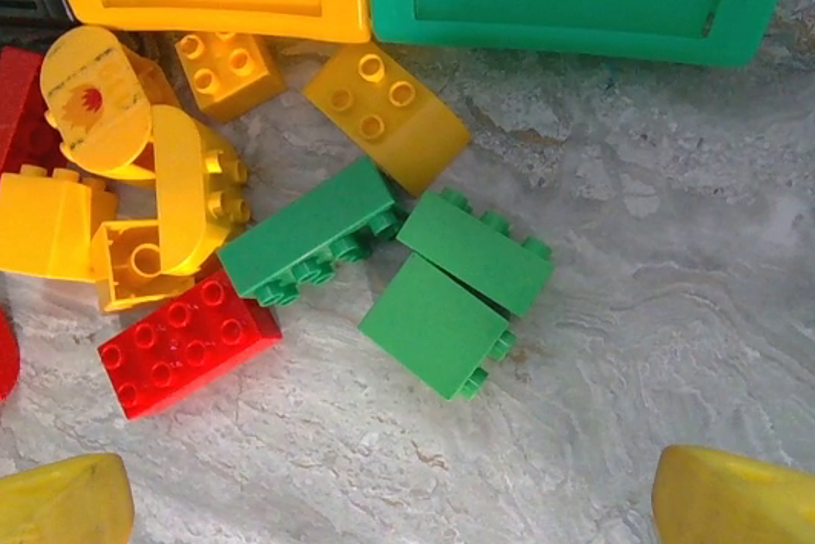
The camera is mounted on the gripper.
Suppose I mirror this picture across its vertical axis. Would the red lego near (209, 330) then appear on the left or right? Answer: right
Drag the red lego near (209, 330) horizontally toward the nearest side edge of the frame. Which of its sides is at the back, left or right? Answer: right
